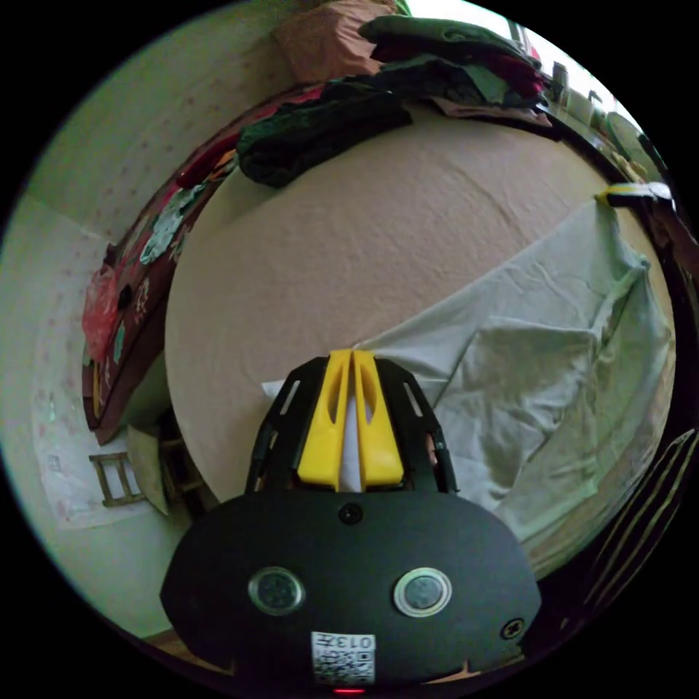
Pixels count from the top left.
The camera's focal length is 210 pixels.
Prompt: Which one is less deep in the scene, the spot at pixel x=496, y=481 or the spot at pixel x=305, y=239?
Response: spot at pixel x=496, y=481

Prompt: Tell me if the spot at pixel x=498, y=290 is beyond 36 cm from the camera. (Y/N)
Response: N

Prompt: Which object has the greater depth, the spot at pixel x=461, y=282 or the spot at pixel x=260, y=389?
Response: spot at pixel x=260, y=389

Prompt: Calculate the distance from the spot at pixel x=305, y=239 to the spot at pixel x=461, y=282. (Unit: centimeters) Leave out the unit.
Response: 17.4

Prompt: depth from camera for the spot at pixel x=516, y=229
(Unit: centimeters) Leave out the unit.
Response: 15.3

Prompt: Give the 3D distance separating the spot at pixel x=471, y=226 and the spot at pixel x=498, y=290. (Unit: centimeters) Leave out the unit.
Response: 7.7

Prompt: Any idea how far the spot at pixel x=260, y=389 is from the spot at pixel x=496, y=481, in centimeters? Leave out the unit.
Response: 23.3

